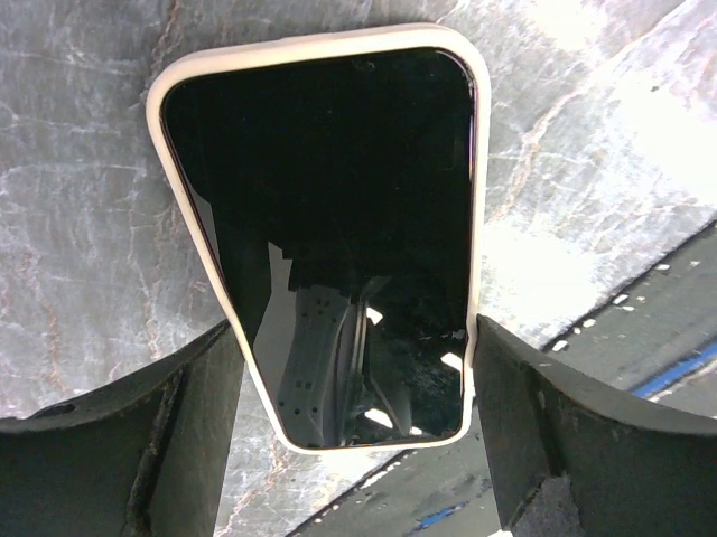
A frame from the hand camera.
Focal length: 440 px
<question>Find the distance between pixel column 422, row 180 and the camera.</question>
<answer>about 4.1 inches</answer>
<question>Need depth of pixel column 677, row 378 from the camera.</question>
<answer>about 7.4 inches</answer>
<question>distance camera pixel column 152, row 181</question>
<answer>about 4.5 inches</answer>
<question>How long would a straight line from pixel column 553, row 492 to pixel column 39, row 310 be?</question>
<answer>about 6.0 inches</answer>
